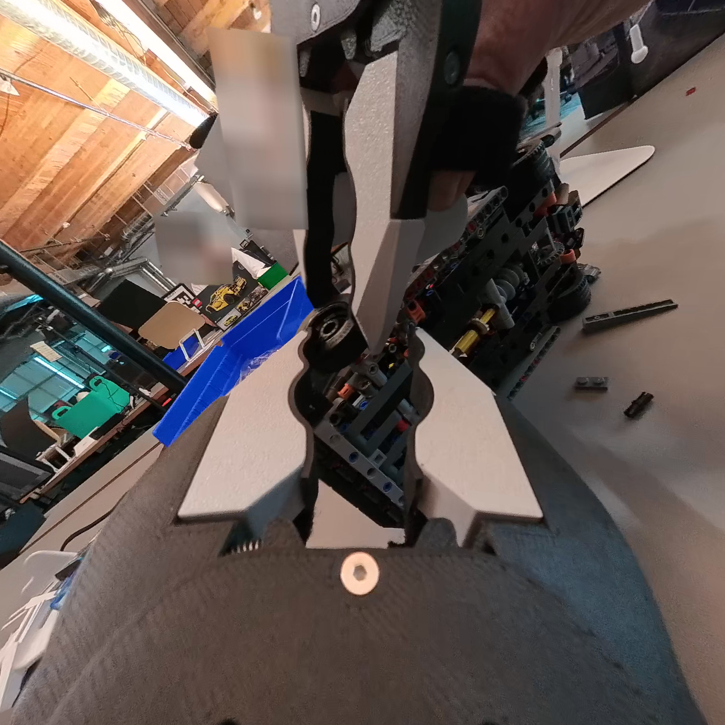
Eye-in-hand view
Prompt: What's the camera depth reading for the spot at pixel (485, 242)?
Response: 182 mm

Prompt: Depth-wise, the spot at pixel (606, 1) or the spot at pixel (169, 15): which comes first?
Response: the spot at pixel (606, 1)

Prompt: What's the distance from my viewpoint to the spot at pixel (511, 186)?
Response: 189 mm

